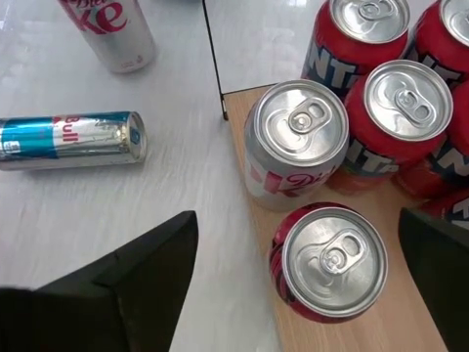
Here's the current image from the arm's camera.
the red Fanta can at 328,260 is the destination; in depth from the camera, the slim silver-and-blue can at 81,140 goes closer
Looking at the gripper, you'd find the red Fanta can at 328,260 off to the right in this shot.
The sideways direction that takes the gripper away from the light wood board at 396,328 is left.
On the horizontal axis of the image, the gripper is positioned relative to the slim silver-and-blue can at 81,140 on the right.
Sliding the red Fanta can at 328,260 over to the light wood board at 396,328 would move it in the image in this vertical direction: down.
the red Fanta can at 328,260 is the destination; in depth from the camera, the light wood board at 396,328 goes closer
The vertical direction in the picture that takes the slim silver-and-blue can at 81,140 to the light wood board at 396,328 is down.
